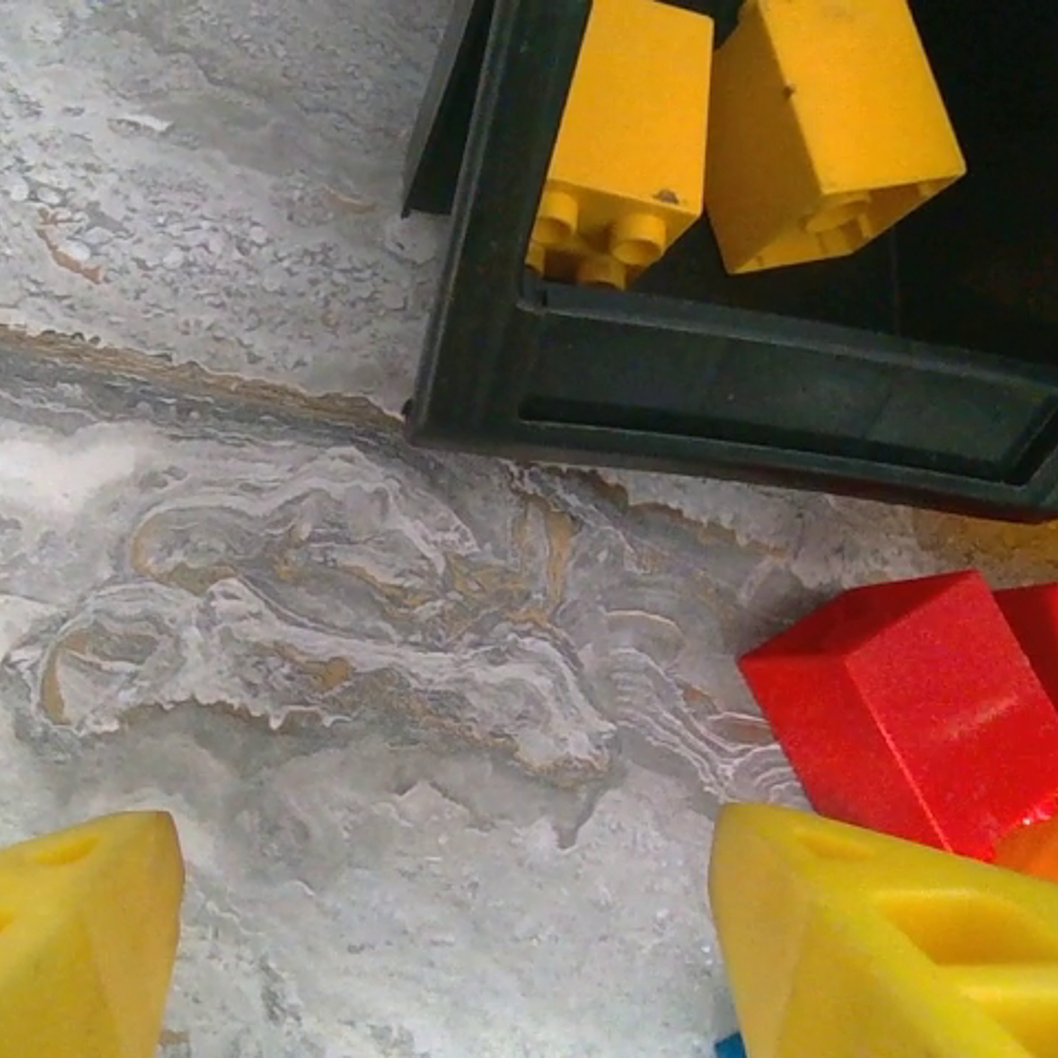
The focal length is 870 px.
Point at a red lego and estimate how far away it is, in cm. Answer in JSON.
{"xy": [915, 706], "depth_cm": 13.9}
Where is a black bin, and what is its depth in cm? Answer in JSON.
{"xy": [750, 386], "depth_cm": 13.4}
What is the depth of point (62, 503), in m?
0.15
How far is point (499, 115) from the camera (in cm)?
10.0
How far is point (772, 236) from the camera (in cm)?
16.2
